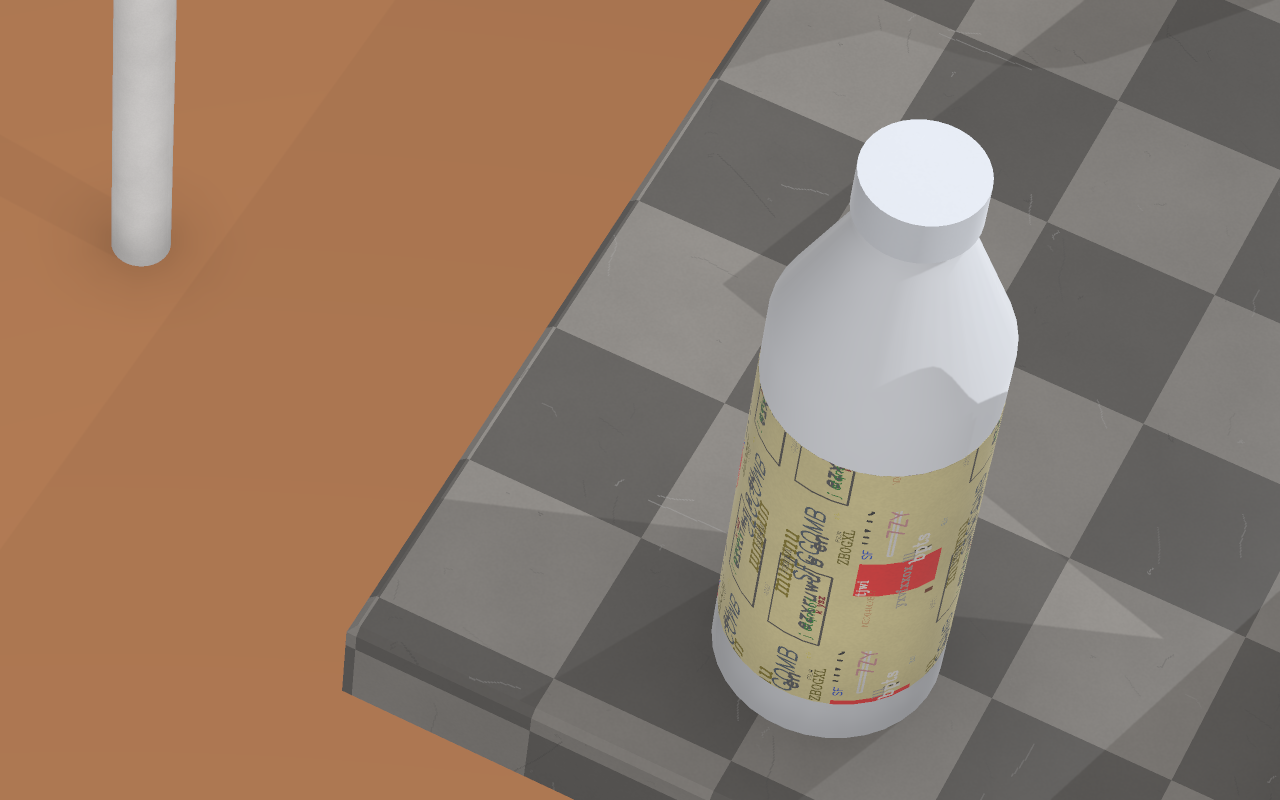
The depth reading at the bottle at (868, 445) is 114.9 cm.
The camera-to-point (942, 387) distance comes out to 114.0 cm.
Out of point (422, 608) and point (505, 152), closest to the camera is point (422, 608).
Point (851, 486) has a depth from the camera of 116.2 cm.
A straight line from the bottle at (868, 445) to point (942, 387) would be 2.2 cm long.
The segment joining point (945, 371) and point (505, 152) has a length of 134.4 cm.
